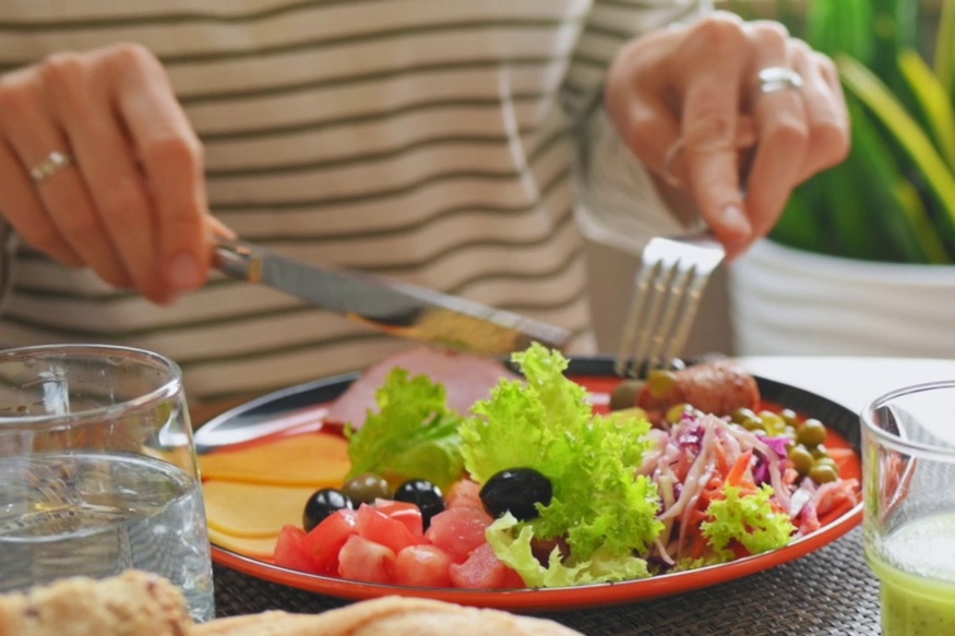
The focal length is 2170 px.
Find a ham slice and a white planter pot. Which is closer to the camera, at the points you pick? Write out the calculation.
Ham slice: at (430, 363), depth ≈ 88.8 cm
White planter pot: at (922, 304), depth ≈ 138.2 cm
Compare the depths: 88.8 < 138.2
Closer: ham slice
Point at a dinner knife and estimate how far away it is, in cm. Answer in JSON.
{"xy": [390, 303], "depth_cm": 84.0}
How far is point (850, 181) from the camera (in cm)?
151.4
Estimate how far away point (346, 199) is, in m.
1.080
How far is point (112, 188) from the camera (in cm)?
82.9
